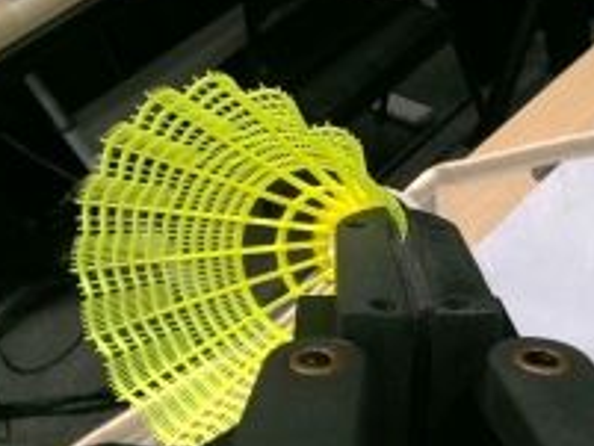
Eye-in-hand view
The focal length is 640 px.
depth excess of the shuttlecock seen at (202, 255) over point (359, 320) = 8.1 centimeters
depth of point (125, 63) = 170.9 centimeters
nearer item, point (397, 225) vs point (279, 400) = point (279, 400)
depth at point (412, 160) = 165.4 centimeters
est. distance the shuttlecock seen at (202, 255) to point (279, 400) = 10.1 centimeters
measured distance point (164, 237) to point (359, 320) = 9.1 centimeters
3D dist point (314, 93) to point (412, 160) = 51.4 centimeters
nearest to cam (point (314, 93)|point (164, 237)) = point (164, 237)
